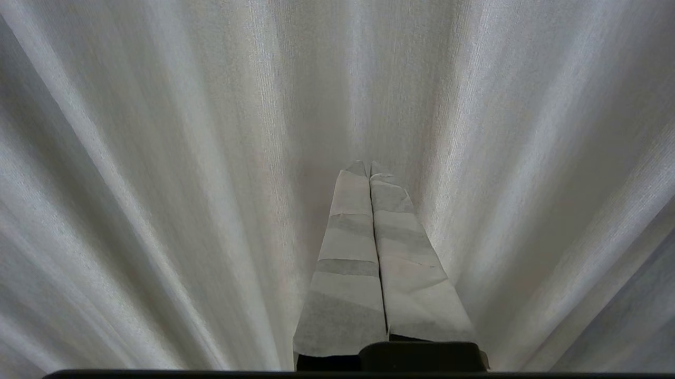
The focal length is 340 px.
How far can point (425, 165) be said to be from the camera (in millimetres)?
553

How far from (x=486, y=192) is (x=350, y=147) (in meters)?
0.258

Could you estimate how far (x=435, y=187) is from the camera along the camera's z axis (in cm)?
58.5

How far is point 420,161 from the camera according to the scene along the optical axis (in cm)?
54.8

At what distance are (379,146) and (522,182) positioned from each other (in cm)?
25.2

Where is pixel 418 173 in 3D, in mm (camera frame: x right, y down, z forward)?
(130, -34, 558)

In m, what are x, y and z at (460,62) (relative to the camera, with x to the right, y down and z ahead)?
(0.163, -0.178, 0.460)

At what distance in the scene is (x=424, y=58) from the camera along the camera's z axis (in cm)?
46.3

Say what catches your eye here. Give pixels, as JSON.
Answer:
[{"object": "cloth", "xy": [158, 158]}]

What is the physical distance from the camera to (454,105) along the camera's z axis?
0.497 metres

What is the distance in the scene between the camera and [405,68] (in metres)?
0.470

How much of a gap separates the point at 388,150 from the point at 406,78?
11.4 centimetres

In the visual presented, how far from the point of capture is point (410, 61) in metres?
0.466

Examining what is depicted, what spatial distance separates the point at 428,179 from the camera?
568 millimetres
